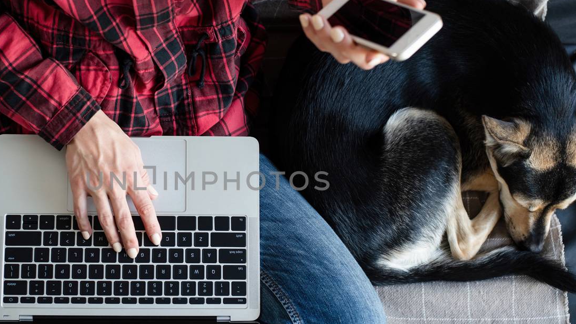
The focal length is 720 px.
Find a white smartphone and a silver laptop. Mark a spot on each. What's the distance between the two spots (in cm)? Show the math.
White smartphone: pixel (381, 22), depth: about 68.3 cm
Silver laptop: pixel (119, 292), depth: about 86.2 cm
Difference across the image: about 39.3 cm
Depth difference = 86.2 - 68.3 = 17.9 cm
Total distance = sqrt(difference across the image^2 + depth difference^2) = sqrt(39.3^2 + 17.9^2) = 43.2 cm
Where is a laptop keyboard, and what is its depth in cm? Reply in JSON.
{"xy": [120, 276], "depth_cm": 86.2}
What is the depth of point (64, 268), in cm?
85.8
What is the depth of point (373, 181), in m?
1.025
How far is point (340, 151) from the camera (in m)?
1.007
